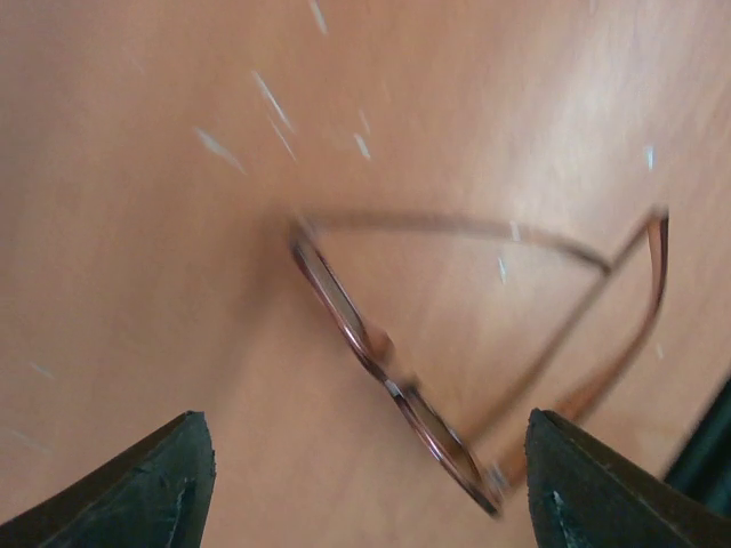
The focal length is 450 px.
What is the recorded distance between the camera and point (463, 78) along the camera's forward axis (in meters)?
0.184

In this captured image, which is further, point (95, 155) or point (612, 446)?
point (612, 446)

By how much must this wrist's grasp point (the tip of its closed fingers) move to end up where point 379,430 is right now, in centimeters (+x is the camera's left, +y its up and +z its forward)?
(-0.7, -4.2, 12.4)

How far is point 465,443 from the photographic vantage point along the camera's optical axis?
0.224m

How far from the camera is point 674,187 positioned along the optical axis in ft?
0.660

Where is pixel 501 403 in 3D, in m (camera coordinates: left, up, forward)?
(-0.069, -0.063, 0.220)

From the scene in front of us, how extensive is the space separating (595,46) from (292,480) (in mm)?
241

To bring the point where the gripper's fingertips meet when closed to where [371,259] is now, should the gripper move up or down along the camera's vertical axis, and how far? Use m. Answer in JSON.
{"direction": "up", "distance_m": 0.042}

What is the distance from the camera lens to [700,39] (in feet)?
0.614

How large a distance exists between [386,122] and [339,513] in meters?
0.192

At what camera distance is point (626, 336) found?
217 millimetres

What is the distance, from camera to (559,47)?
7.24 inches

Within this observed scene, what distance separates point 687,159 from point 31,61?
0.909 ft

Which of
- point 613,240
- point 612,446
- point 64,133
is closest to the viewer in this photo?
point 64,133

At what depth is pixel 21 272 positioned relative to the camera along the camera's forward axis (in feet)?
0.621

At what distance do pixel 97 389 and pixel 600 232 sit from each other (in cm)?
24.2

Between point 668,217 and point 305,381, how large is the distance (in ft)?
0.607

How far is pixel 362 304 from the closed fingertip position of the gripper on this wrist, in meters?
0.111

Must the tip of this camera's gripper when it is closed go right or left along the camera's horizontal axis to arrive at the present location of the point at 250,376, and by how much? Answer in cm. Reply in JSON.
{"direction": "left", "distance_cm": 5.3}

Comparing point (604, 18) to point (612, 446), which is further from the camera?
point (612, 446)

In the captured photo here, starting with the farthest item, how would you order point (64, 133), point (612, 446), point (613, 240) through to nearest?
point (612, 446)
point (613, 240)
point (64, 133)

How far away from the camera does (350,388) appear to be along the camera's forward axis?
21.3 cm

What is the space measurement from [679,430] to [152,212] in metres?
0.280

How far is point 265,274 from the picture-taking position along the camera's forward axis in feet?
0.647

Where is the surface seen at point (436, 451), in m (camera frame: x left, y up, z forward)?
(-0.038, -0.089, 0.224)

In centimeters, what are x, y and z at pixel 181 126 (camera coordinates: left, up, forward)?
(7.4, 6.1, 18.1)
